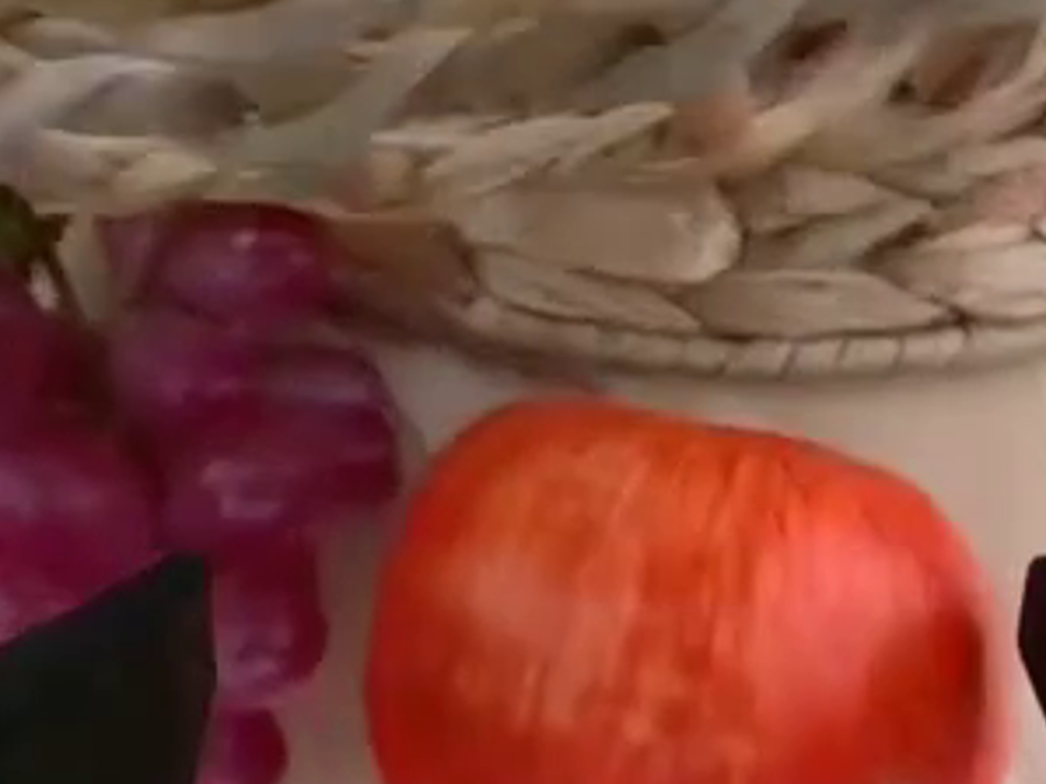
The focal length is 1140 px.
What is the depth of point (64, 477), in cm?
14.2
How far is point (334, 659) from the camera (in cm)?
17.8
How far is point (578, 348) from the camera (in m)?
0.182
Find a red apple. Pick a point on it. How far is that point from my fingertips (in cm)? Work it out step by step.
Where the fingertips would meet: pixel (640, 595), depth: about 10.9 cm
Red apple: pixel (676, 691), depth: about 10.4 cm
Ahead = object depth - fingertip depth = 10.4 - 10.9 = -0.5 cm
Right of the fingertips: about 0.3 cm
Down from the fingertips: about 0.8 cm
Total distance = sqrt(ahead^2 + right^2 + down^2) = sqrt((-0.5)^2 + 0.3^2 + 0.8^2) = 1.0 cm
